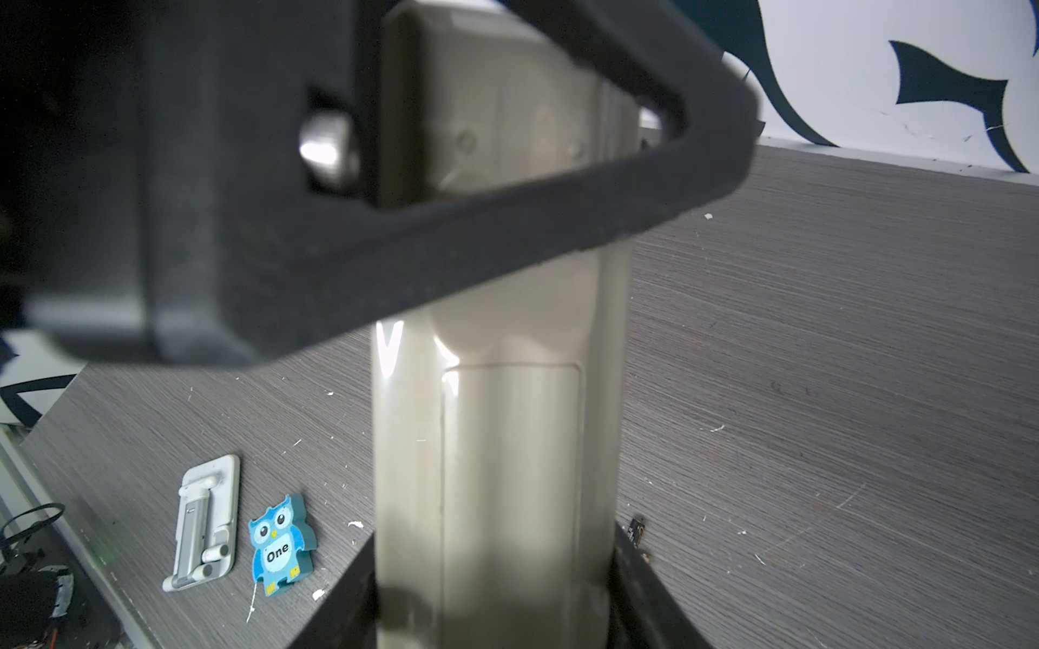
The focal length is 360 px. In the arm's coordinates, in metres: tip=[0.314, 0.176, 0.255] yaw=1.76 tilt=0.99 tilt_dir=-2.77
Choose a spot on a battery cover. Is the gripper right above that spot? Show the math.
Battery cover: pixel (509, 477)
Spot straight below the gripper: (491, 535)
Offset right in the picture: about 0.014 m
Offset up in the picture: about 0.009 m
Picture right, in the arm's axes = (cos(yaw), sin(yaw)) = (cos(1.76), sin(1.76)) = (-0.188, 0.982)
Picture up, in the arm's axes = (-sin(yaw), cos(yaw)) = (-0.982, -0.188)
Move = offset right * picture right + offset up * picture up = 0.014 * (-0.188, 0.982) + 0.009 * (-0.982, -0.188) = (-0.011, 0.012) m
New position = tip + move = (0.314, 0.176) + (-0.011, 0.012) = (0.303, 0.188) m
Length of the move = sqrt((-0.011)^2 + 0.012^2) = 0.016 m
Lined up (within 0.02 m)? 0.016 < 0.02, so yes
